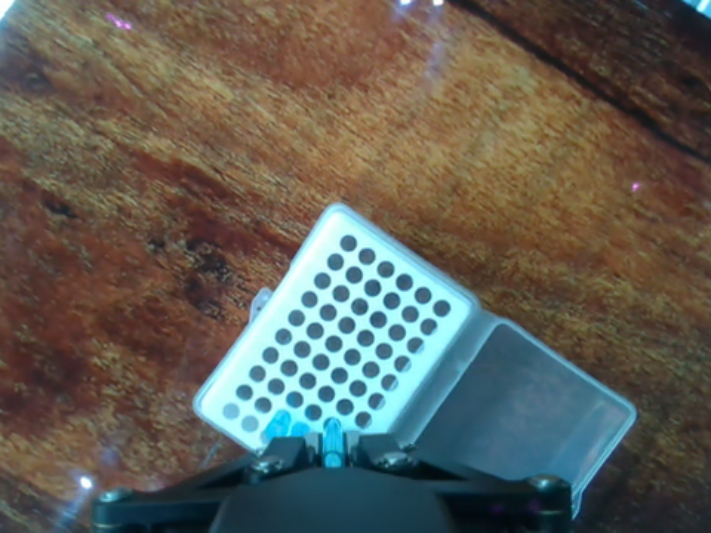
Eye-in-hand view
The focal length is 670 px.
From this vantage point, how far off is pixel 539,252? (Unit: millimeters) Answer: 366 millimeters or so.
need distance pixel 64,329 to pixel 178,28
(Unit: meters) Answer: They're about 0.175 meters apart.
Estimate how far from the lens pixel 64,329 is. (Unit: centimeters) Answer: Approximately 36.6 centimeters.
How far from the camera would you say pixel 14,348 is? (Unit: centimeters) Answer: Roughly 36.6 centimeters.
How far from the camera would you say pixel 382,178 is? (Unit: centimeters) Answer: Roughly 36.4 centimeters.
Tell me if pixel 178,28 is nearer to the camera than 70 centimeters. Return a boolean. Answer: True
